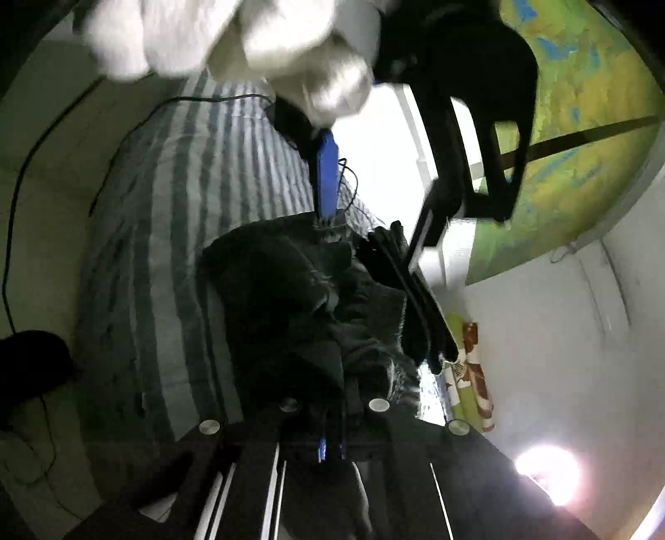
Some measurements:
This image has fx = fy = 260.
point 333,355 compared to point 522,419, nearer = point 333,355
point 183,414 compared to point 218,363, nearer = point 183,414
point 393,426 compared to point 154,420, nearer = point 393,426
